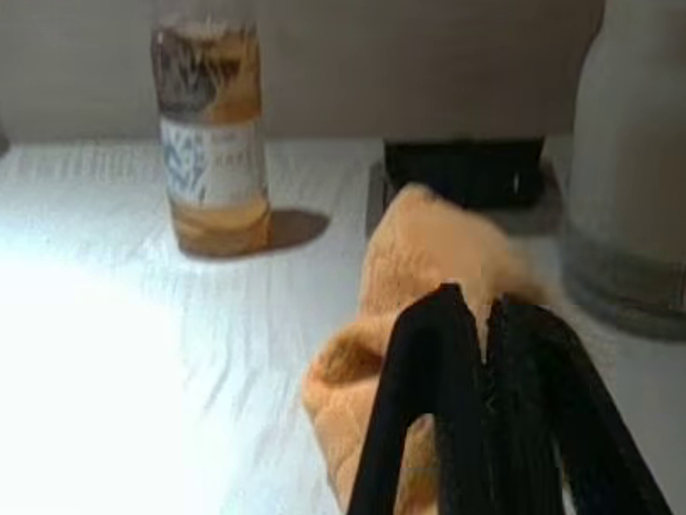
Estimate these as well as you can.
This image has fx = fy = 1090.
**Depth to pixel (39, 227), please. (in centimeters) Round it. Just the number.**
78

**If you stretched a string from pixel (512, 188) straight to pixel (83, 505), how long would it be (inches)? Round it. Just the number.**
15

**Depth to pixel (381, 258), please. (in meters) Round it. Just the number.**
0.57

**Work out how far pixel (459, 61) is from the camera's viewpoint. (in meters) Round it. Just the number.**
0.85

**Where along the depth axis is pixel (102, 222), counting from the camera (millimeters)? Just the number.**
780

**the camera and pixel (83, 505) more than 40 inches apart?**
no

